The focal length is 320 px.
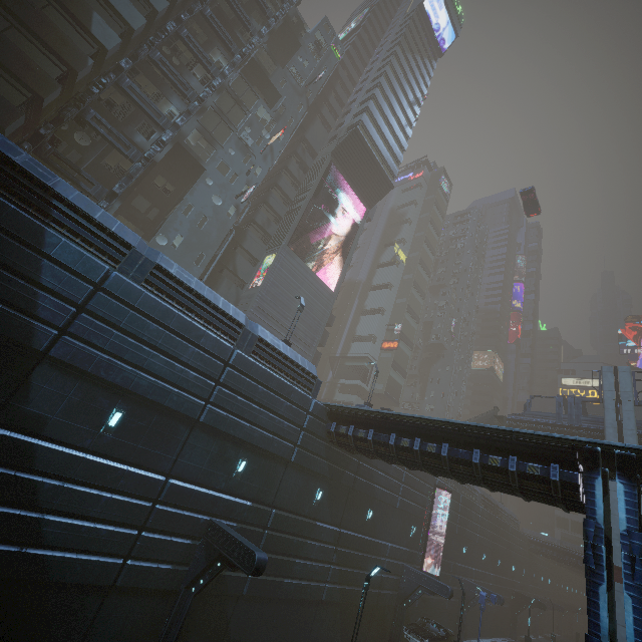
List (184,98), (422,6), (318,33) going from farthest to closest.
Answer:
(422,6) > (318,33) > (184,98)

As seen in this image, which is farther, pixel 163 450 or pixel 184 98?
pixel 184 98

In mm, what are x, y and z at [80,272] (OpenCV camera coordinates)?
(-8473, -1716, 11320)

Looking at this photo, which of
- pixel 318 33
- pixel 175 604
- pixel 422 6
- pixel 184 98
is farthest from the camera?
pixel 422 6

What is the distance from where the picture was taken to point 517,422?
1385 inches

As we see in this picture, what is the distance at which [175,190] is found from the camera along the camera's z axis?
31.3 m

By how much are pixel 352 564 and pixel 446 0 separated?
82052 mm

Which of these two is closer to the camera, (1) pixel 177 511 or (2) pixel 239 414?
(1) pixel 177 511

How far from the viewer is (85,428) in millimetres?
11258

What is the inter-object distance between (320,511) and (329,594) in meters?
4.71

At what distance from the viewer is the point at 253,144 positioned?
32875mm

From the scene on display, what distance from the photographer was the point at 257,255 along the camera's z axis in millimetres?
34000

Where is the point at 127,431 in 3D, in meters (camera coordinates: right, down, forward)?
(-7.32, 4.20, 12.17)

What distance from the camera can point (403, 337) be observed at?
59.5m

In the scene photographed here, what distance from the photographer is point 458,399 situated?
68.8 metres

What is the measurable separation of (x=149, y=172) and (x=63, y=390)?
22969 millimetres

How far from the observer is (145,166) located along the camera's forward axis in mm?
23516

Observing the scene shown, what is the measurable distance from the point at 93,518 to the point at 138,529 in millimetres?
1808

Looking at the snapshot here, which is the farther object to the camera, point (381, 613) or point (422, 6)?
point (422, 6)

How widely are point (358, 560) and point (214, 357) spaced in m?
16.6

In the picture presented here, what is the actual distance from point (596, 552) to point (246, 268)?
30777mm

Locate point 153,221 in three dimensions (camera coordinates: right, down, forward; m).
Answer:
(-15.42, -9.22, 29.64)

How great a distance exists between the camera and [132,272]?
12.9 m
